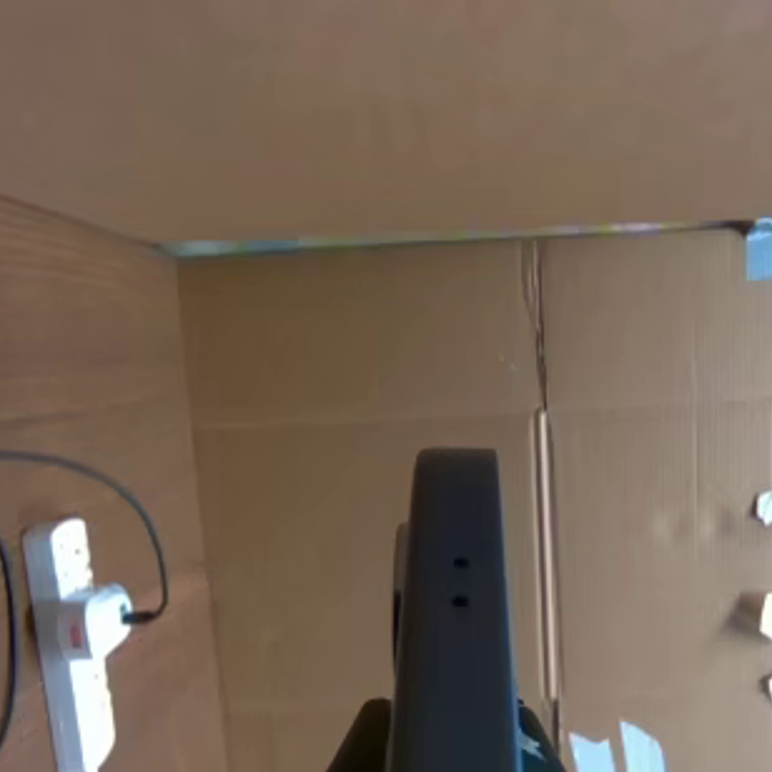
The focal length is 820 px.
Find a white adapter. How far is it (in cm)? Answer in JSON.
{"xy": [83, 627], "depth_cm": 62.5}
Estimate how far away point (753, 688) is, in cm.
105.2
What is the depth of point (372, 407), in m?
1.011
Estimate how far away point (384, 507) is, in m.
1.028
